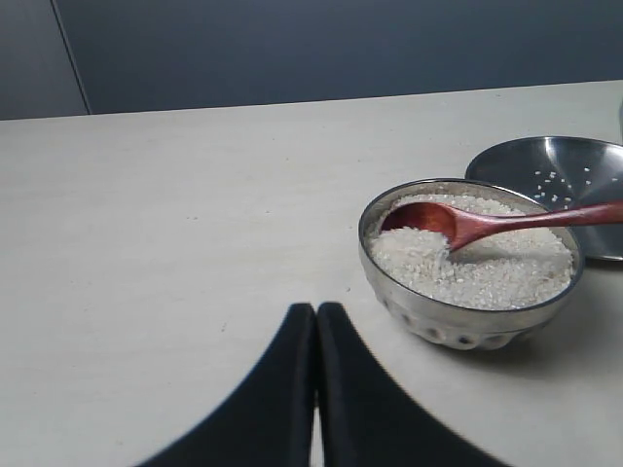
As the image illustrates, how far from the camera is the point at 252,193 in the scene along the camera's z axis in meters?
0.51

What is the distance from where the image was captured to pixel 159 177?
542 mm

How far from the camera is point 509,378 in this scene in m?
0.31

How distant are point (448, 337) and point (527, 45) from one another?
857mm

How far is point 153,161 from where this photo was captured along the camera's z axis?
1.878 feet

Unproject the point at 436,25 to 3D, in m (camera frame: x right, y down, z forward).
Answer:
(0.246, -0.361, 0.935)

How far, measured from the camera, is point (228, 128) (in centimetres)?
64.3

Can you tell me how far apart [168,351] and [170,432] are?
0.06 meters

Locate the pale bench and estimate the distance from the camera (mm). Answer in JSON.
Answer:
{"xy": [195, 214], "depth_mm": 477}

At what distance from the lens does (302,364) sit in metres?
0.09

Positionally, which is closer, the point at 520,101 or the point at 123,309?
the point at 123,309

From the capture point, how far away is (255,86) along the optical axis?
3.244 feet

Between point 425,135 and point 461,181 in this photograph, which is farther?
point 425,135

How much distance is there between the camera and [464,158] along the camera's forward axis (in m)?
0.56

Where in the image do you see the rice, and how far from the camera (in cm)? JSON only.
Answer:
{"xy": [488, 276], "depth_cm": 34.2}

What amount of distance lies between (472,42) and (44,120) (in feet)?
2.55

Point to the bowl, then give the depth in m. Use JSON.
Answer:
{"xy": [457, 326], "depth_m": 0.288}

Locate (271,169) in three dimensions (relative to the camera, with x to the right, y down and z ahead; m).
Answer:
(-0.044, -0.048, 0.549)

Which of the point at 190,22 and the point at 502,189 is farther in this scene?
the point at 190,22

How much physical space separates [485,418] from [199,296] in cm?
22.1
